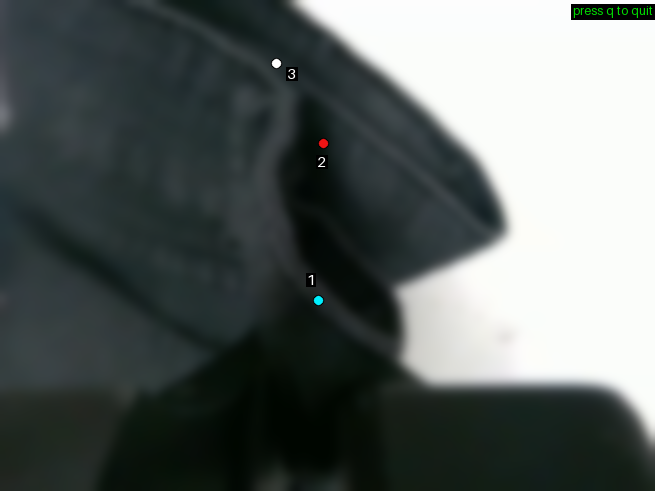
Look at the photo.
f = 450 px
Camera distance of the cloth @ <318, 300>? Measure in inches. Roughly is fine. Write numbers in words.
Three inches.
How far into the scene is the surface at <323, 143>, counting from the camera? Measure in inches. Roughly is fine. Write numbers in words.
Five inches.
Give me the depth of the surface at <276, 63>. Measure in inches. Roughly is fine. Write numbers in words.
Five inches.
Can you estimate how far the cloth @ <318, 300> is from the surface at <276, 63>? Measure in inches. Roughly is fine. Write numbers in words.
Three inches.
